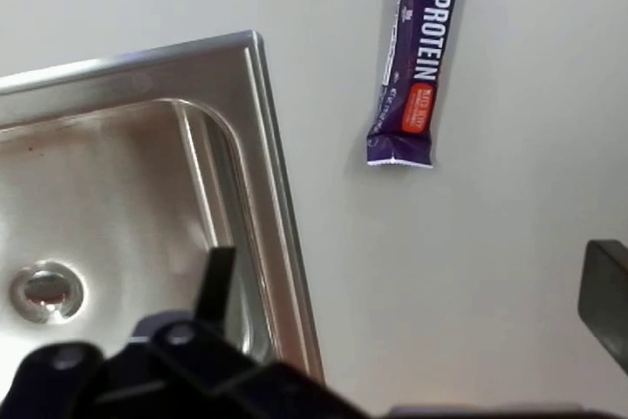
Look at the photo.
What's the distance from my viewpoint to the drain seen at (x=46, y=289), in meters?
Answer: Approximately 0.572 m.
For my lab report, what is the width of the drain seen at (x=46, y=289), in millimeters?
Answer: Something like 62 mm.
